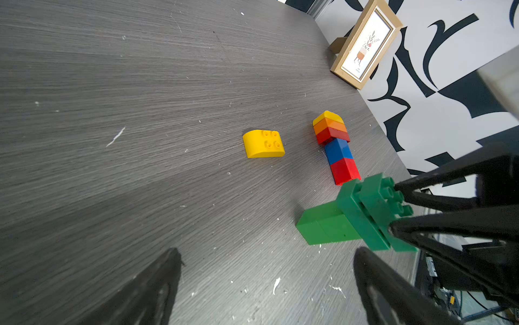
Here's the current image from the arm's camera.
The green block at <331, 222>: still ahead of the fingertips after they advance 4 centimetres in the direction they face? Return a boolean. true
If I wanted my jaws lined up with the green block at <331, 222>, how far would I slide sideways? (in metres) right: 0.074 metres
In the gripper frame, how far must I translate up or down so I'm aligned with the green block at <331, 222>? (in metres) down: 0.062 metres
